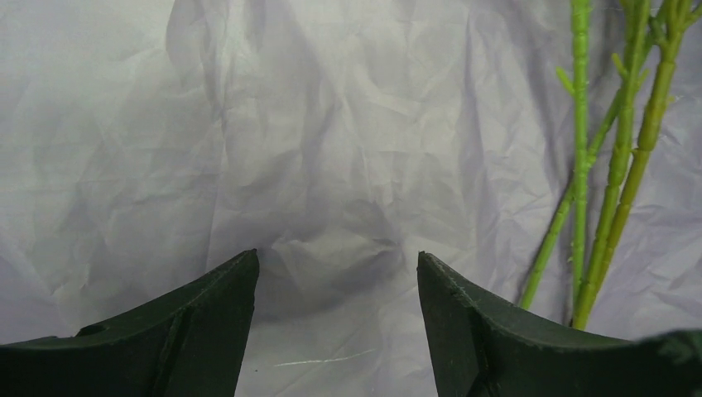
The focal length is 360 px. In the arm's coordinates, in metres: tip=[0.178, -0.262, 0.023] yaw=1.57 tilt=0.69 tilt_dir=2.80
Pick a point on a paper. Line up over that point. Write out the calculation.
Paper: pixel (337, 132)
Where the gripper would land: (330, 249)
Gap right in the image ≈ 0.002 m
Gap up in the image ≈ 0.052 m
Image right, in the arm's axes = (cos(yaw), sin(yaw)) = (cos(1.57), sin(1.57)) = (0.001, 1.000)
Image up, in the arm's axes = (-sin(yaw), cos(yaw)) = (-1.000, 0.001)
Move = gap right * image right + gap up * image up = 0.002 * (0.001, 1.000) + 0.052 * (-1.000, 0.001) = (-0.052, 0.002) m
Target = tip + move = (0.178, -0.262) + (-0.052, 0.002) = (0.126, -0.260) m
Length of the move = sqrt((-0.052)^2 + 0.002^2) = 0.052 m
Lined up to begin with (within 0.02 m)? 0.052 >= 0.02, so no
